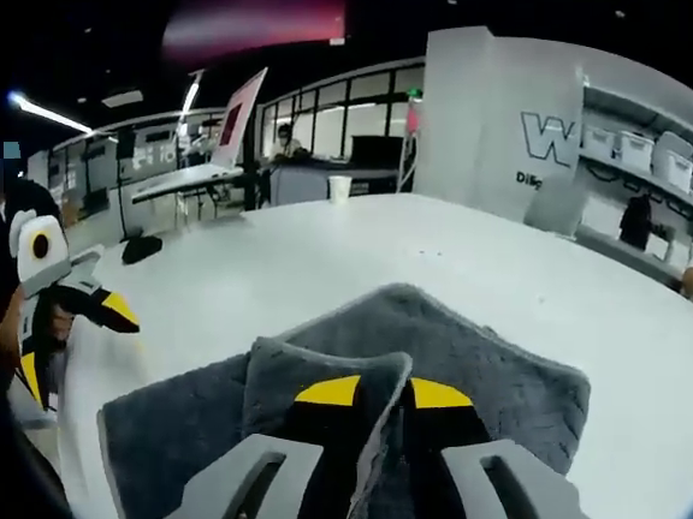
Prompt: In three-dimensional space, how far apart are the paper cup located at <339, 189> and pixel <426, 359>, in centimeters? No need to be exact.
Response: 70 cm

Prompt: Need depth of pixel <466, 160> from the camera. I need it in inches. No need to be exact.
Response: 100 in

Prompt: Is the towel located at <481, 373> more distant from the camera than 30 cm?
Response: nope

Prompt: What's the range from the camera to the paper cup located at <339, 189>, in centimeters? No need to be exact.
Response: 82 cm

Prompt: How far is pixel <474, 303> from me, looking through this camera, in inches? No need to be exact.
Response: 12 in

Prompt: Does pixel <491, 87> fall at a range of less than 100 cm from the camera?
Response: nope

